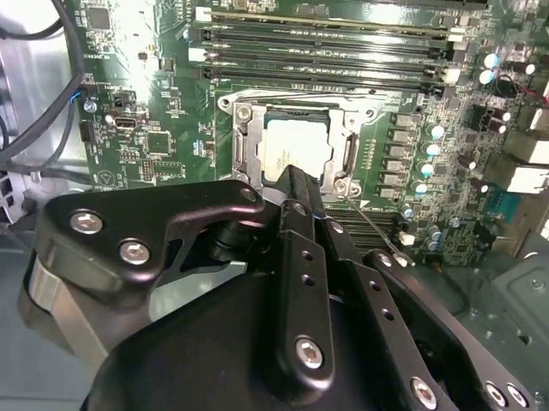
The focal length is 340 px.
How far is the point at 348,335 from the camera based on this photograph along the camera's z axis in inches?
3.21

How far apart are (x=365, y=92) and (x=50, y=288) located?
203 millimetres

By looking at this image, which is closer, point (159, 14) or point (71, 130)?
point (159, 14)

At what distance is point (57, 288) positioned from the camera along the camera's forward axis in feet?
0.223

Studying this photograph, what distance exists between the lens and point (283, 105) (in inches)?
8.54

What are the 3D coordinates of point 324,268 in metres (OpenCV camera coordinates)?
(0.014, 0.017, 0.091)

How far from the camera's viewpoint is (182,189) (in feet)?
0.319

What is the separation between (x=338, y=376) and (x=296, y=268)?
0.085 feet

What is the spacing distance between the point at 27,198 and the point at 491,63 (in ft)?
1.129

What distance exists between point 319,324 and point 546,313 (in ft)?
0.634

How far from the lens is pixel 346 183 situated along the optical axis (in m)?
0.243

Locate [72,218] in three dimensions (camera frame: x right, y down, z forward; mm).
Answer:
(-41, 3, 69)

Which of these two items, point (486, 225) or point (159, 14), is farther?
point (486, 225)

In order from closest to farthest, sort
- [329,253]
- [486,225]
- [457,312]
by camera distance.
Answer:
[329,253], [457,312], [486,225]

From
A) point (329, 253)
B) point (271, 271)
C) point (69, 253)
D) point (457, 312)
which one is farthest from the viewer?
point (457, 312)

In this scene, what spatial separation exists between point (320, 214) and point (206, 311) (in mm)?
75

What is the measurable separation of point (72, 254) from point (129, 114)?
0.177 meters

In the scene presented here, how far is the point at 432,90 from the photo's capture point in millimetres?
210

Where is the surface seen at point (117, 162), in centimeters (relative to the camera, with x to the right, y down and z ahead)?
(-11.1, -2.9, 24.0)

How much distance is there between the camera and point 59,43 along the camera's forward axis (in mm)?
217

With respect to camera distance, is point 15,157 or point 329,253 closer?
point 329,253

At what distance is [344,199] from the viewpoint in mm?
251

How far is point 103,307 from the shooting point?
0.067m
